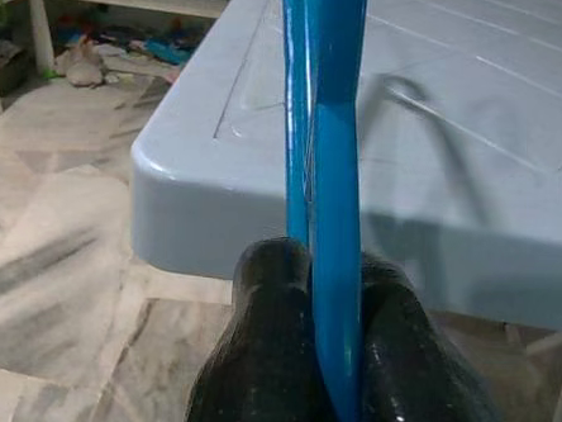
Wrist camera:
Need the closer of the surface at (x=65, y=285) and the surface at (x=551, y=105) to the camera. The surface at (x=551, y=105)
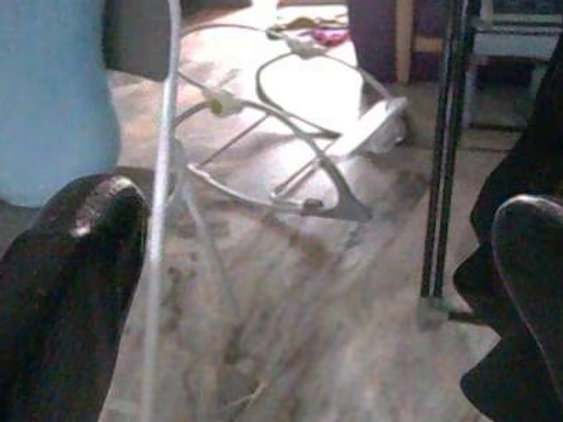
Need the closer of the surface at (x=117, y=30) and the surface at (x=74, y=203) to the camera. The surface at (x=74, y=203)
